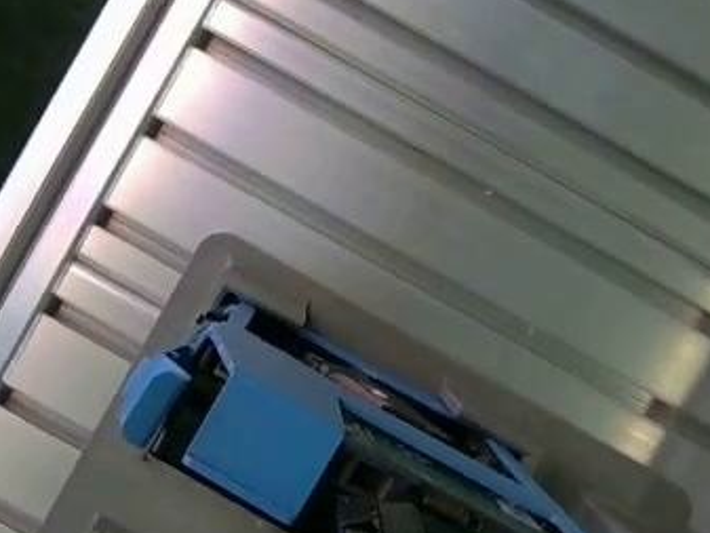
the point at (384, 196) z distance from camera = 12.9 inches.
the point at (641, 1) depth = 12.9 inches.
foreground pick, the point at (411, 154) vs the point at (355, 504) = The point at (355, 504).
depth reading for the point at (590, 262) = 13.1 inches.
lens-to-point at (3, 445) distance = 12.8 inches.
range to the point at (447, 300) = 13.0 inches.
